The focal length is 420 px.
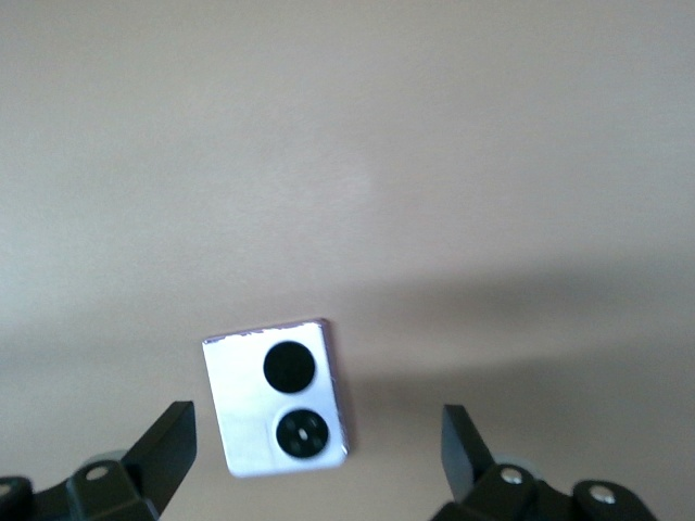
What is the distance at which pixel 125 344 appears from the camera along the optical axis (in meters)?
0.28

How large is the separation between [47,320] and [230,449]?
155 mm

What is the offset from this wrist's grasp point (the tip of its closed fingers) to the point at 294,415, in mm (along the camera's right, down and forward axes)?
(-22, 32, 88)

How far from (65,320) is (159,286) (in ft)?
0.24

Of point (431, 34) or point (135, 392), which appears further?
point (135, 392)

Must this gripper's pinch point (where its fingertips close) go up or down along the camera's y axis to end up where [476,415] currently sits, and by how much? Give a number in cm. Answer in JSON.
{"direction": "down", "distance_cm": 3.1}

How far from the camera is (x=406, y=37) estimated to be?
0.24m

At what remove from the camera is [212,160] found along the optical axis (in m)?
0.26

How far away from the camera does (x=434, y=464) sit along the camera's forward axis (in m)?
0.25

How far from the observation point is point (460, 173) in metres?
0.24

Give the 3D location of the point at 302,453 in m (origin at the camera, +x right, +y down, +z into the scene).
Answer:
(-0.029, 0.115, 0.252)

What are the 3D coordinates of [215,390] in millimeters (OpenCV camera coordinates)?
(-83, 79, 259)

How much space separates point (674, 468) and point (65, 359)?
0.38m

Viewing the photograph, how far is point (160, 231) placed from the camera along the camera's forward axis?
0.27 meters

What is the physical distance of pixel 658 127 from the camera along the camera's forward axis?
0.745 feet

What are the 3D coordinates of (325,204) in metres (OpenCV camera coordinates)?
(-0.015, -0.035, 0.254)

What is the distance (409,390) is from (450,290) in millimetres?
65

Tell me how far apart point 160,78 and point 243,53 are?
0.187ft

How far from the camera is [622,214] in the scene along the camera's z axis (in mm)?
231

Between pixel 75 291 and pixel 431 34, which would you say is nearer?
pixel 431 34

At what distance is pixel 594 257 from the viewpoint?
23.4 cm

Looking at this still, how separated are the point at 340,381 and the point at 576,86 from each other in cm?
21.8

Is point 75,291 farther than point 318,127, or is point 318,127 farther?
point 75,291

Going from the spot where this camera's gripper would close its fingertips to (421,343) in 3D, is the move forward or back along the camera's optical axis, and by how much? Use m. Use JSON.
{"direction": "forward", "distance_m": 0.087}

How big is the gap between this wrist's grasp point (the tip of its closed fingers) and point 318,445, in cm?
10.0
